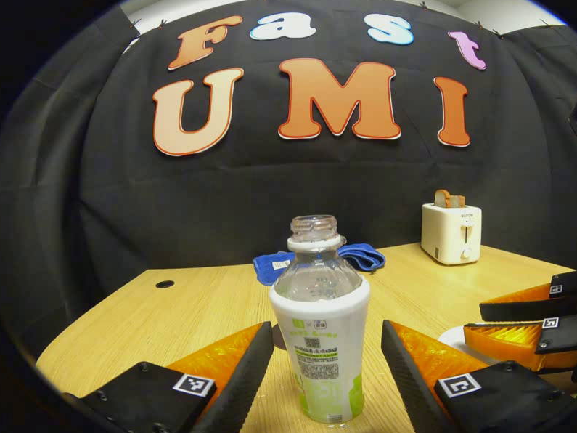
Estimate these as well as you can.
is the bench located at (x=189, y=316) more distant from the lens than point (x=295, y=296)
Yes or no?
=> Yes.
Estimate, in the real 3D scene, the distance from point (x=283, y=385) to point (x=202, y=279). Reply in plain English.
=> Around 41 cm, point to point.
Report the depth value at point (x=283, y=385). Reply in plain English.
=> Maybe 18 cm.
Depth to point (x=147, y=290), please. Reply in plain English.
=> 47 cm.
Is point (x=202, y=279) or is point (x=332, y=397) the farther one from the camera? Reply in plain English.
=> Point (x=202, y=279) sits farther back.
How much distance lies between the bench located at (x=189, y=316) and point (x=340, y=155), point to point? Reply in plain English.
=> Approximately 55 cm.
